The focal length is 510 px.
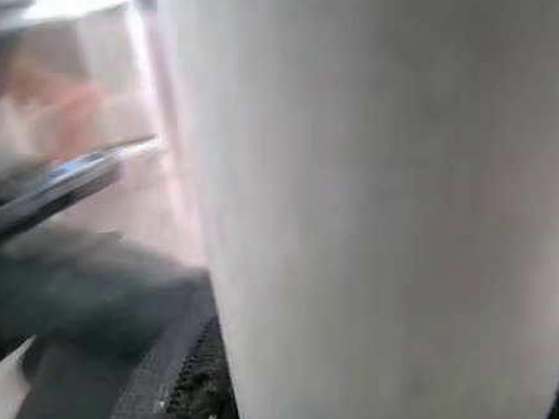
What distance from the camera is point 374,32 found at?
3.9cm

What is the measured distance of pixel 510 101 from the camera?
0.130ft

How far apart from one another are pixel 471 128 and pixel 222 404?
4.2 centimetres

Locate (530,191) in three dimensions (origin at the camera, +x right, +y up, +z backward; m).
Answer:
(0.022, 0.002, -0.043)

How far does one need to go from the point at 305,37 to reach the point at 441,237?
0.070 feet

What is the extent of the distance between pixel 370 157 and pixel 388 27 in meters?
0.01

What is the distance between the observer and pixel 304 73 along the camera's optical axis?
4.2cm

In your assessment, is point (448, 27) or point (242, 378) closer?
point (448, 27)

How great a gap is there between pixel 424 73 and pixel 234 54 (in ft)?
0.05

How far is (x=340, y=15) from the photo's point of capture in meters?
0.04

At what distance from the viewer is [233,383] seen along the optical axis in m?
0.06

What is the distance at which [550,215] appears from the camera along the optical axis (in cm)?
4.5

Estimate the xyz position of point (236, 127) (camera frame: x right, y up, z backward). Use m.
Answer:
(-0.004, 0.008, -0.048)

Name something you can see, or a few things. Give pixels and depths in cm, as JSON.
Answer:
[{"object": "leg", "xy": [408, 201], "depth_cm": 4.5}]

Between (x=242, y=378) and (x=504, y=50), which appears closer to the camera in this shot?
(x=504, y=50)

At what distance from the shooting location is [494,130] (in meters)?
0.04

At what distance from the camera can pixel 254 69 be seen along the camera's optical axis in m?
0.04
